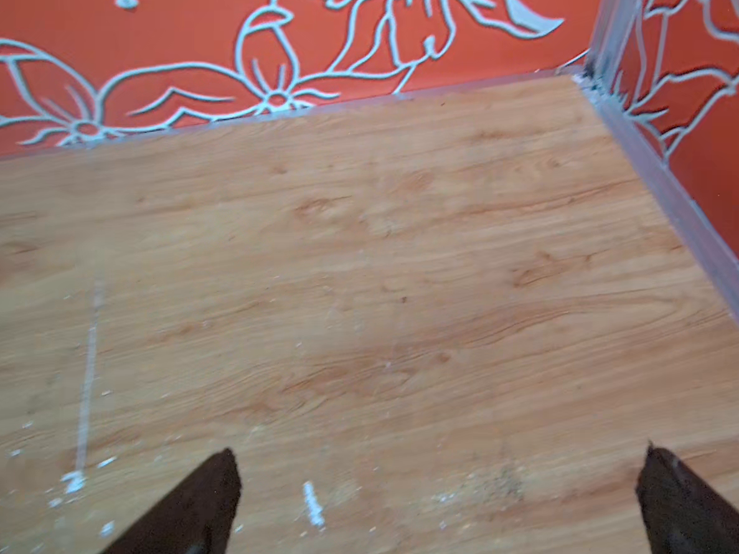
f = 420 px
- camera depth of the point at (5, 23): 18.7 inches
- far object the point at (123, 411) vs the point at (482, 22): The point at (482, 22)
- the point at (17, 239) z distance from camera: 19.3 inches
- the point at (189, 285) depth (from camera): 17.0 inches
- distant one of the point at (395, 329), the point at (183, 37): The point at (183, 37)
